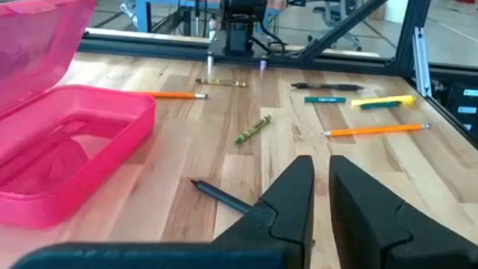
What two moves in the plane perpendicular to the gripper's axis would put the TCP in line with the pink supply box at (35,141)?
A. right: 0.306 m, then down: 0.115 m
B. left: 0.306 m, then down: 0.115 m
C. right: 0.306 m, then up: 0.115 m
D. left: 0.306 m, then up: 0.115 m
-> B
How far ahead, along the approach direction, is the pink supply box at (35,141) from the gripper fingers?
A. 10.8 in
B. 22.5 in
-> A
